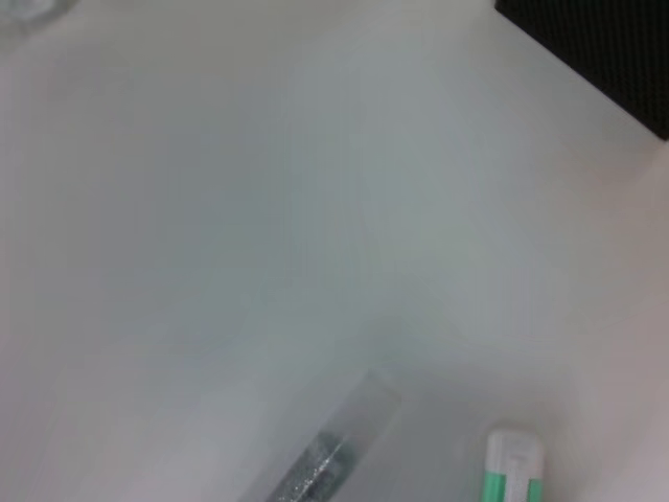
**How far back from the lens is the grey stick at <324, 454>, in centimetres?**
18.6

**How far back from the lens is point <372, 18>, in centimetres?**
21.1

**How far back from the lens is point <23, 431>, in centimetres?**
19.6

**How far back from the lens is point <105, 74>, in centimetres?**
21.3

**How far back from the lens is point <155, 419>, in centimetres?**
19.4

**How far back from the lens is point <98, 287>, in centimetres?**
20.1

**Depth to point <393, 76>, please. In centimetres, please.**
20.7

